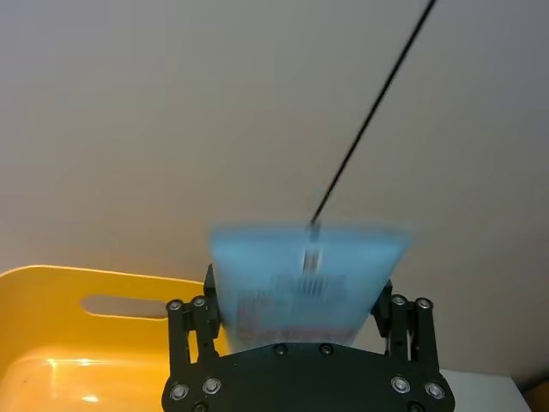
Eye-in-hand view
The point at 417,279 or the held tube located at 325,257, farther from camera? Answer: The point at 417,279
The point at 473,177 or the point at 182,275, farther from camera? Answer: The point at 182,275
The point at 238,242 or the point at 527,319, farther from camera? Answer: The point at 527,319
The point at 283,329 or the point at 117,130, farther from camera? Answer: The point at 117,130
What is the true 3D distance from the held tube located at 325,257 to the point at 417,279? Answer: 26.7 cm
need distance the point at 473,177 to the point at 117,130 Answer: 27.3 cm
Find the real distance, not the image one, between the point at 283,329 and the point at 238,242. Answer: 4.5 cm
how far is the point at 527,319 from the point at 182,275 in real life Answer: 41.3 cm
